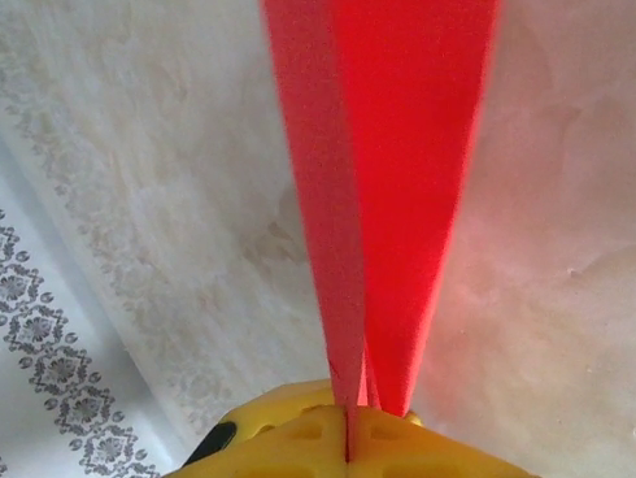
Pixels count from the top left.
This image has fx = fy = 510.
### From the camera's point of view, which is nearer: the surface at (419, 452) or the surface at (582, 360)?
the surface at (419, 452)

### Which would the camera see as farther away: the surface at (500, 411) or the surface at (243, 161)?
the surface at (243, 161)

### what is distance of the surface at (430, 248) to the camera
14.0 cm

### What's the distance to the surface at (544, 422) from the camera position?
14.0 cm

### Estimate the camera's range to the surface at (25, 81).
41.5 cm

